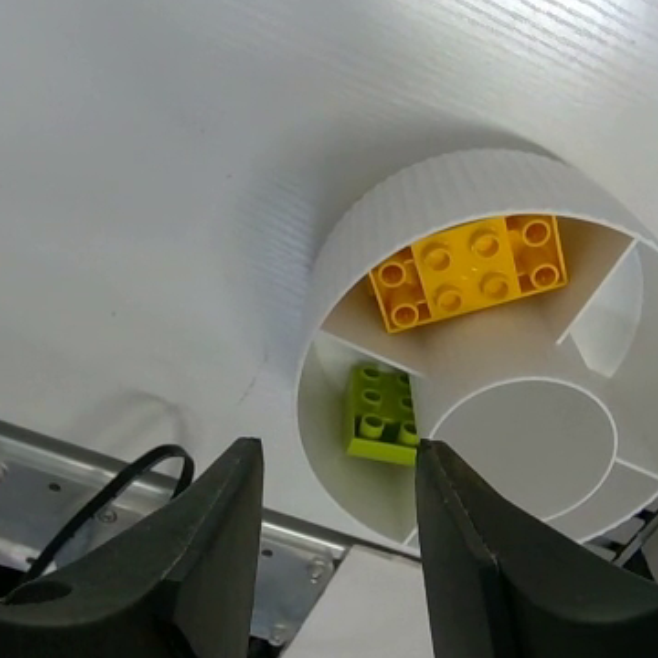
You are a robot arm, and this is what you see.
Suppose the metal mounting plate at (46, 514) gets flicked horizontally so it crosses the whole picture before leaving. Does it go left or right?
right
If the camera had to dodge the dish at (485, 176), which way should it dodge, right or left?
left
